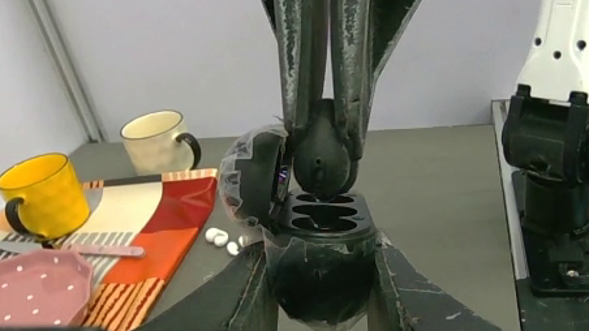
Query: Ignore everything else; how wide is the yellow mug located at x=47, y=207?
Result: 9.5 cm.
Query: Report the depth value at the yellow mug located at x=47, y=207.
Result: 62.7 cm.
